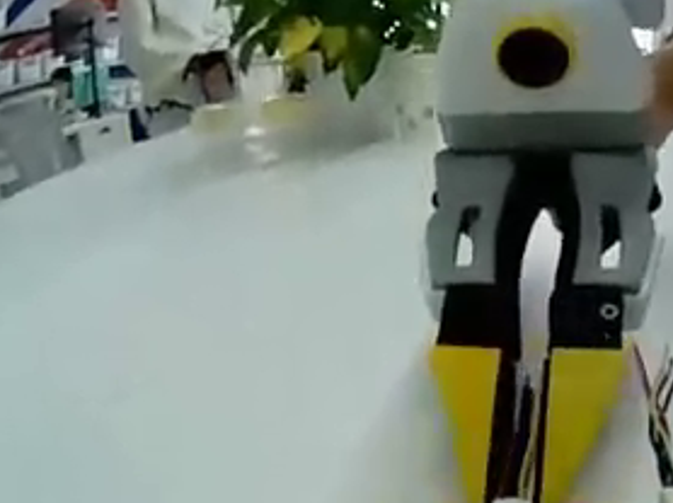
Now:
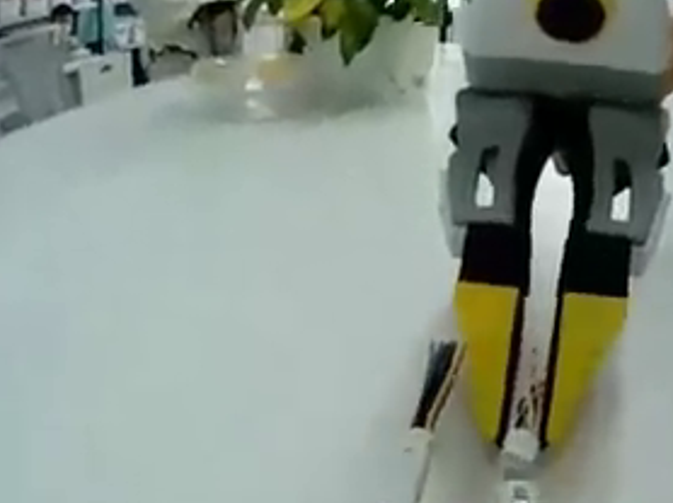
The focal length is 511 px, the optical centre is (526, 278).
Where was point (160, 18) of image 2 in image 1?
[154, 72]
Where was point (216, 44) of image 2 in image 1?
[211, 96]
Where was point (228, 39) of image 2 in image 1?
[223, 89]
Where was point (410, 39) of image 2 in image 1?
[414, 70]
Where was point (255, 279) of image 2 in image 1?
[278, 330]
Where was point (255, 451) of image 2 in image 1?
out of view
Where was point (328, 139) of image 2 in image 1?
[340, 176]
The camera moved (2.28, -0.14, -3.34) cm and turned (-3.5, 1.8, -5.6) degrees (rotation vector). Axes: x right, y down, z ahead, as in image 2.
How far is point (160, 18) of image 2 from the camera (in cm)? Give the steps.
Match in image 1: (154, 72)
Lens distortion: too large to triangulate
Estimated depth ≈ 96.3 cm
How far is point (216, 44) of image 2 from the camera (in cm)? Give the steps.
Match in image 1: (211, 96)
Lens distortion: too large to triangulate
Estimated depth ≈ 105.9 cm
